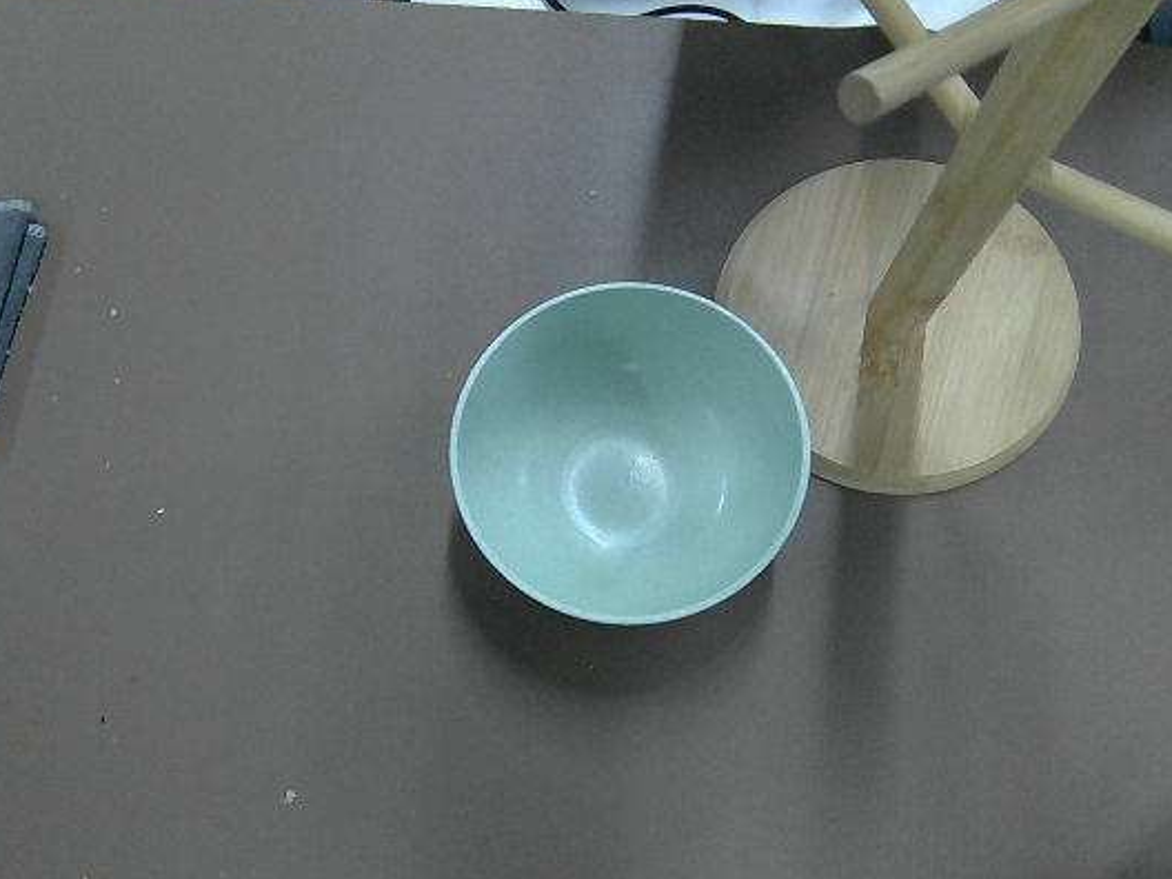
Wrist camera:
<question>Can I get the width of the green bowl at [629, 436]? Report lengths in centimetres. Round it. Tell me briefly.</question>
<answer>It measures about 13 centimetres.</answer>
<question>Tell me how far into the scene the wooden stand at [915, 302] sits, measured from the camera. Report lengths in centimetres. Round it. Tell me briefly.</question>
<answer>Roughly 40 centimetres from the viewpoint.</answer>
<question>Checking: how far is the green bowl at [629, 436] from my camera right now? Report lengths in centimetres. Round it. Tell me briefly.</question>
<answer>The green bowl at [629, 436] sits about 44 centimetres away.</answer>
